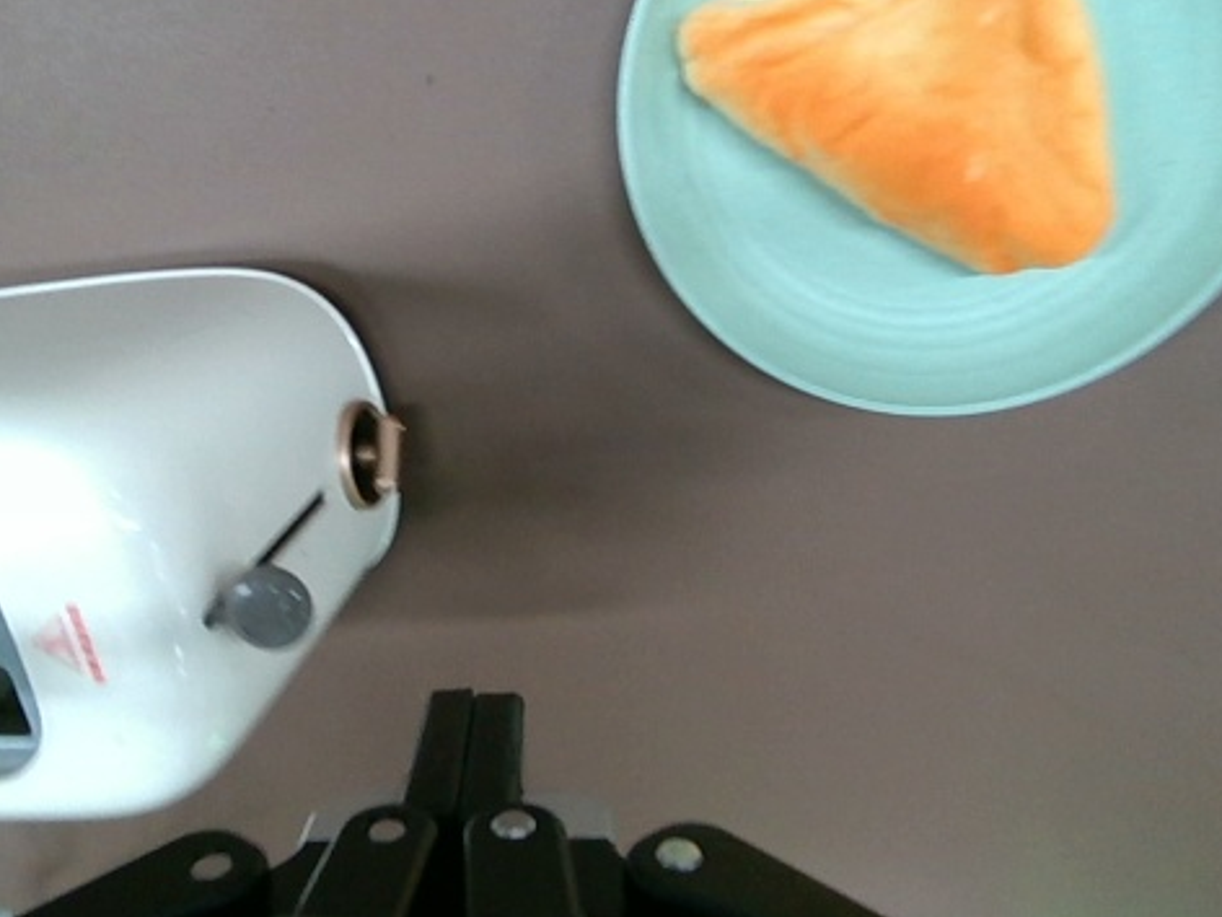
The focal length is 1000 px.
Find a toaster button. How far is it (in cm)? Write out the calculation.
Location: (260, 604)
Opposite edges: (227, 589), (306, 628)
Size in pixels = sqrt((306 - 227)^2 + (628 - 589)^2) = 88 px
Physical size ≈ 2.3 cm
Distance from the camera = focal length * physical size / size in pixels = 1000 * 2.3 / 88 = 26.1 cm
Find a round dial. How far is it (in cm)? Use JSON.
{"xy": [374, 454], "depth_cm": 36.2}
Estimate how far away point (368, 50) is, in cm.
35.0
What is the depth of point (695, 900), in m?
0.093
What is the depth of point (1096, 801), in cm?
40.5
